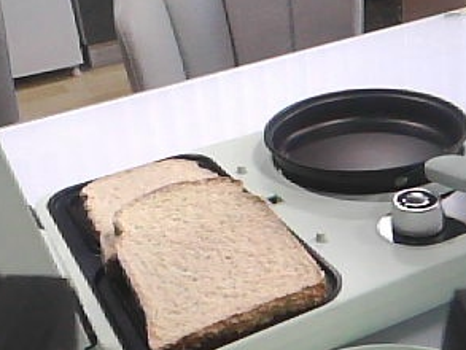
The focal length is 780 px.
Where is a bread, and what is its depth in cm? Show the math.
Position in the image: (217, 269)
Opposite edges: (133, 288), (287, 228)
Span in the image = sqrt((287 - 133)**2 + (288 - 228)**2) = 165 px
True span ~ 10.3 cm
Distance from the camera = focal length * true span / span in the image = 780 * 10.3 / 165 = 48.7 cm
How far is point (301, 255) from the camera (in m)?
0.470
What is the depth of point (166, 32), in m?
1.429
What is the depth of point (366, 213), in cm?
54.5
